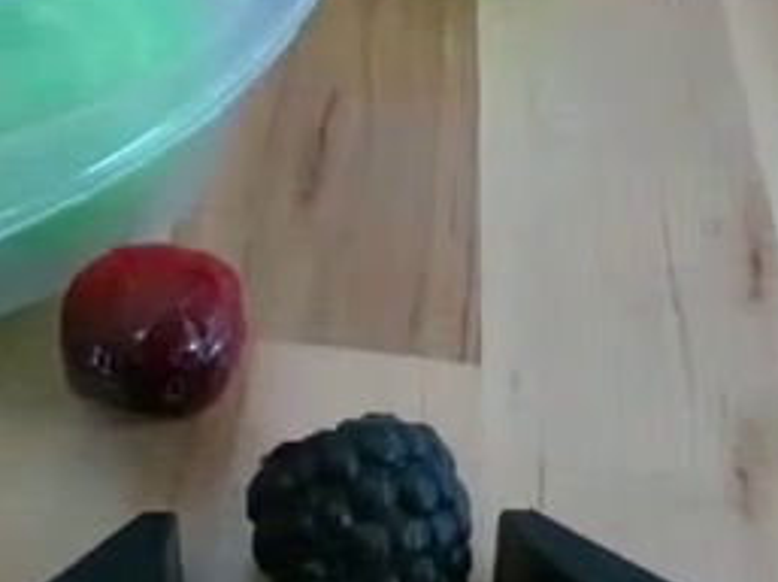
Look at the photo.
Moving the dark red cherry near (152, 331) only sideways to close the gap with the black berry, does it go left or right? Right
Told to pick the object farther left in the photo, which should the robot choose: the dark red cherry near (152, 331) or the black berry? The dark red cherry
